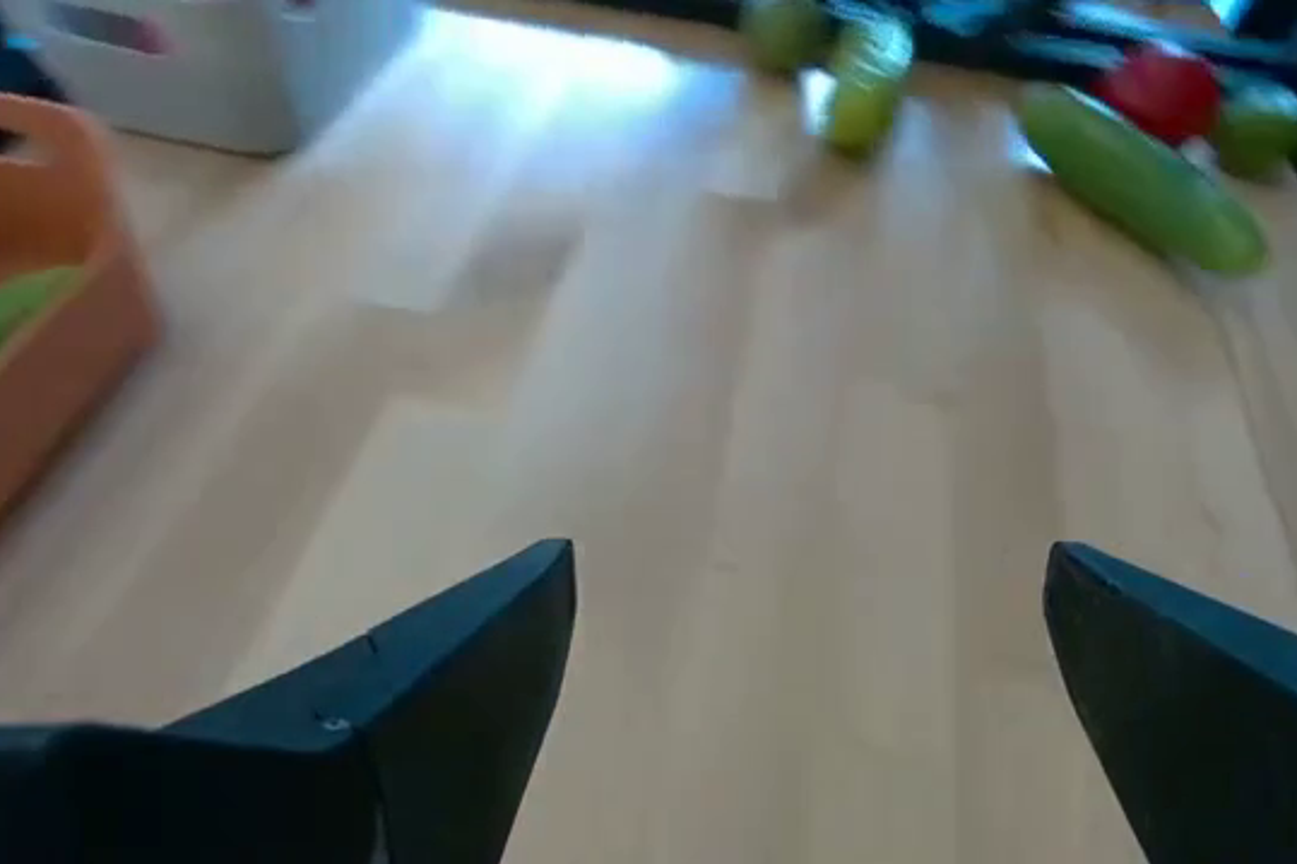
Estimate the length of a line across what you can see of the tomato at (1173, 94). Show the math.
Real size ≈ 6.5 cm
Edges: (1124, 58), (1213, 124)
Apparent size = √((1213 − 1124)² + (124 − 58)²) = 111 px
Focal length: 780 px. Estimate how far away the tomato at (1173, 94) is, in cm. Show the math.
Distance from the camera = focal length × real size / apparent size = 780 × 6.5 / 111 = 45.7 cm
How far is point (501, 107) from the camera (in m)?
0.450
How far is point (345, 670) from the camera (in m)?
0.067
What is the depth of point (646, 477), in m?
0.308
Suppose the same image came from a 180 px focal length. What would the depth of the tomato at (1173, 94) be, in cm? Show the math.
Distance from the camera = focal length × real size / apparent size = 180 × 6.5 / 111 = 10.5 cm
